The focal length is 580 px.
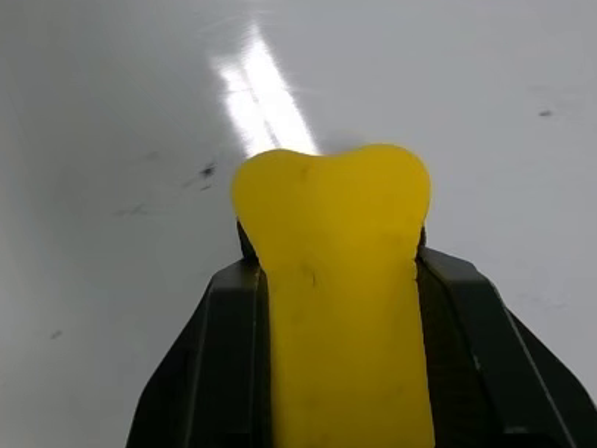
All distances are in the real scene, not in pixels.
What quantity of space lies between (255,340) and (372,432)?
2.2 centimetres

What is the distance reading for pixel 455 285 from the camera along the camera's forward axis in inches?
3.19

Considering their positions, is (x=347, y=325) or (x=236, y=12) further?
(x=236, y=12)

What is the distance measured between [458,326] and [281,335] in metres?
0.025

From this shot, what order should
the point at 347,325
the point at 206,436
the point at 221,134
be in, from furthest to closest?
1. the point at 221,134
2. the point at 347,325
3. the point at 206,436

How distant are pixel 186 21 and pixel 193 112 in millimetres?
24

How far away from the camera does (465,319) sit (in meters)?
0.074

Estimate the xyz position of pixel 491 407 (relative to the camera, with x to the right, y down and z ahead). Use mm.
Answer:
(21, 20, 63)

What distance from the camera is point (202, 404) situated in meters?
0.063

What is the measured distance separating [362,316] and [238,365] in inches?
0.99

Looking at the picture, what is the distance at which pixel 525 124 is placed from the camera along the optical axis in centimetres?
13.4

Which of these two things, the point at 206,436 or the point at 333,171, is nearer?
the point at 206,436

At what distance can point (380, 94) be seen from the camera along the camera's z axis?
13.4cm

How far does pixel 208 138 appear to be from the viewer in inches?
5.15

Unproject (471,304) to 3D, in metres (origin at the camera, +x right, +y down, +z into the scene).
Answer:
(0.023, 0.011, 0.078)

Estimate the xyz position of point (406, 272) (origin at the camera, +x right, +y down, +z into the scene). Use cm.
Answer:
(1.7, 0.8, 9.1)

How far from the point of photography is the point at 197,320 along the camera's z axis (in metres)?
0.079

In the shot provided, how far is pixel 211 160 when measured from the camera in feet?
0.425

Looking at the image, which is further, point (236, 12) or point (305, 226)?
point (236, 12)

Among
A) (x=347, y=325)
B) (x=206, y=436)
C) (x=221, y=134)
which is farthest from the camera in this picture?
(x=221, y=134)

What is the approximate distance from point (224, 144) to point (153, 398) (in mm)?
74

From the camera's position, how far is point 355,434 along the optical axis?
0.079 metres
